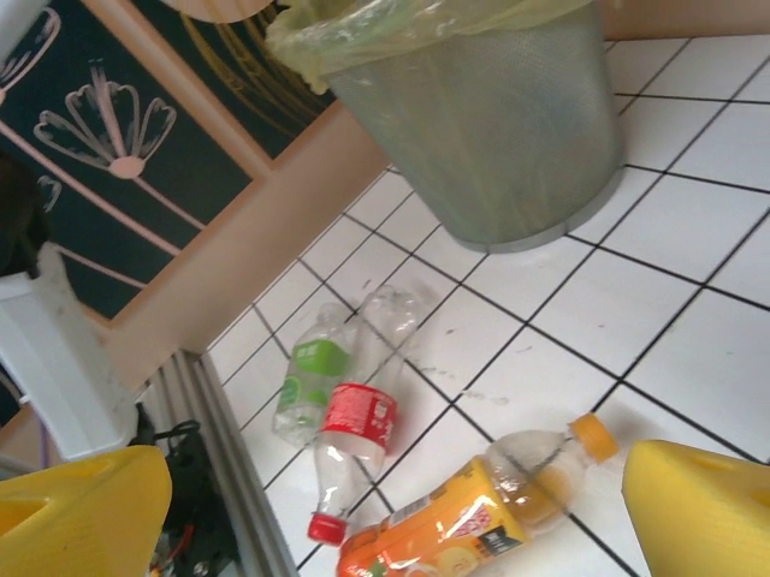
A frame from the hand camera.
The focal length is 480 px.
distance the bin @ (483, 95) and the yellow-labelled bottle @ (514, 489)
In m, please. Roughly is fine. approx. 0.28 meters
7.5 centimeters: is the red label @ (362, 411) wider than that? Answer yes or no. no
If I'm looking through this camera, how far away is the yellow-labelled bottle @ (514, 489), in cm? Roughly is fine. approx. 30 centimeters
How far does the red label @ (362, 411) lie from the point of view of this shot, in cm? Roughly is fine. approx. 41 centimeters
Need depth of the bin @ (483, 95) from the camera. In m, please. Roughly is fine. approx. 0.36 meters
